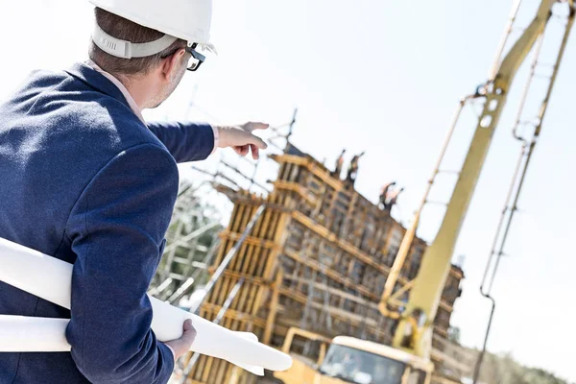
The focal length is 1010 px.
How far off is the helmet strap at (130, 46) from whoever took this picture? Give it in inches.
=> around 96.5 in
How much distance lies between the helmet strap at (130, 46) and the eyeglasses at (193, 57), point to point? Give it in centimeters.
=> around 20.5 cm
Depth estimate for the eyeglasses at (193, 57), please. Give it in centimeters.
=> around 260.0 cm
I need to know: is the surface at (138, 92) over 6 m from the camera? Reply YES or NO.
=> NO
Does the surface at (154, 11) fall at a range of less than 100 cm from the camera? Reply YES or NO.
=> NO
